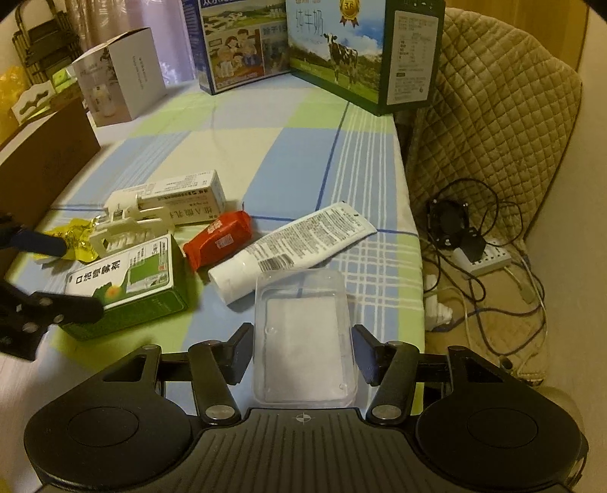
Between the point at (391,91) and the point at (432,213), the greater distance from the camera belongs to the point at (432,213).
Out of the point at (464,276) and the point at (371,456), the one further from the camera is the point at (464,276).
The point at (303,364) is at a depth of 152 mm.
